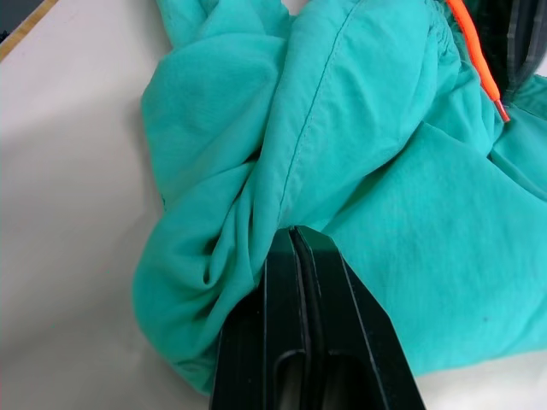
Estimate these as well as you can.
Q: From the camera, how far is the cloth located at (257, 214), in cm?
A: 7.3
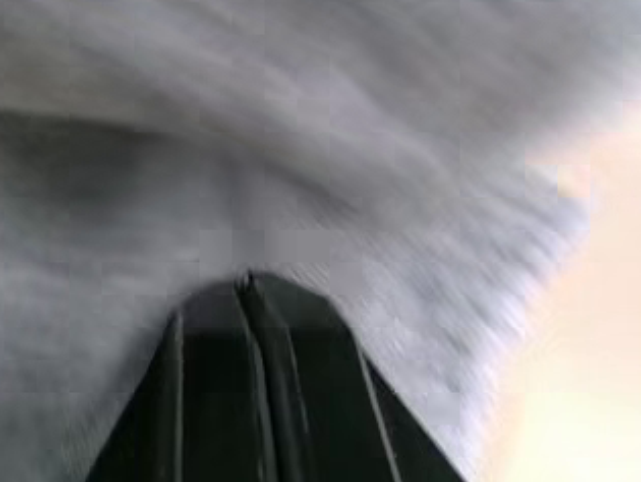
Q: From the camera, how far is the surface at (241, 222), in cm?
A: 9.5
